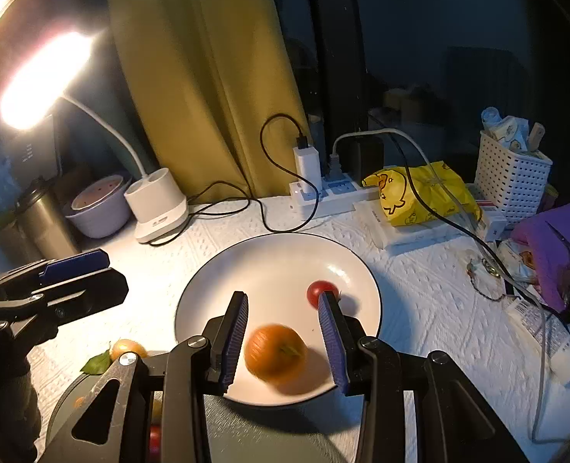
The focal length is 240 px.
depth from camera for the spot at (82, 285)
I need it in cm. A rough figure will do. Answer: 8 cm.
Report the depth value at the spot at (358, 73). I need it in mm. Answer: 297 mm.
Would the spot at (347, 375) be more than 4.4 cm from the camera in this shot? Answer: Yes.
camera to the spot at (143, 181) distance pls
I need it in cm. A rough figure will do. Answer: 34 cm.
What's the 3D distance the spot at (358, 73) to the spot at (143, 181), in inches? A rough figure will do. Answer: 15 in.
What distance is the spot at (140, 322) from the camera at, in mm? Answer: 214 mm.
